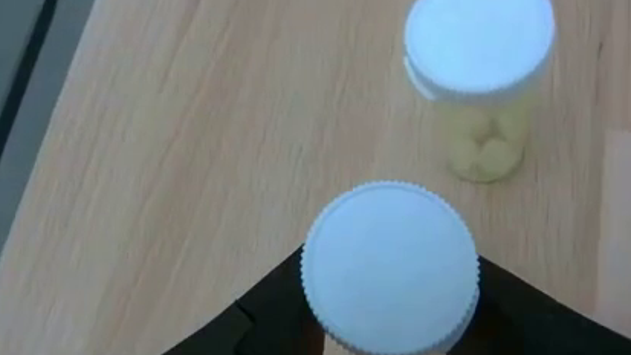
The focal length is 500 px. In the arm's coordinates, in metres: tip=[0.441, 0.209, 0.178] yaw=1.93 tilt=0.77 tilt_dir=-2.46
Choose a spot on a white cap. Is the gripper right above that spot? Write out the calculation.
White cap: pixel (387, 251)
Going straight down, the gripper lands at: (379, 264)
Gap right in the image ≈ 0.009 m
Gap up in the image ≈ -0.007 m (measured in the arm's xy plane; from this camera angle, the point appears above the landing spot)
Image right, in the arm's axes = (cos(yaw), sin(yaw)) = (cos(1.93), sin(1.93)) = (-0.352, 0.936)
Image up, in the arm's axes = (-sin(yaw), cos(yaw)) = (-0.936, -0.352)
Move = gap right × image right + gap up × image up = 0.009 × (-0.352, 0.936) + (-0.007) × (-0.936, -0.352) = (0.003, 0.011) m
Target = tip + move = (0.441, 0.209) + (0.003, 0.011) = (0.444, 0.220) m
Length of the move = √(0.003² + 0.011²) = 0.011 m
Lined up (within 0.02 m)? 0.011 < 0.02, so yes
